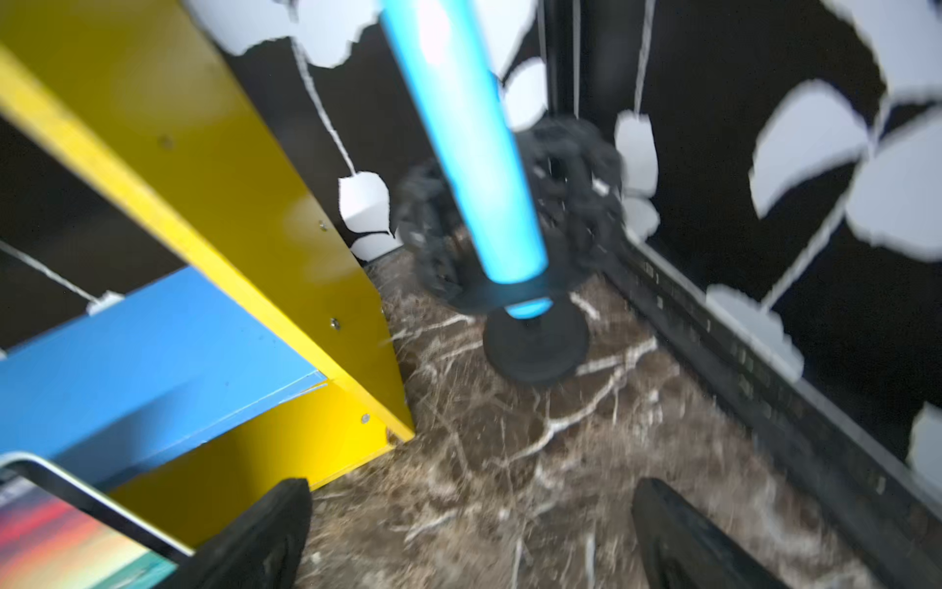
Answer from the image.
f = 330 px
Q: How far forward is the black round stand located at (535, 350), measured from the fingertips along where the gripper points, in centimeters?
A: 21.5 centimeters
Q: If the gripper were to line up with the black round stand, would it shift left or right?
A: Right
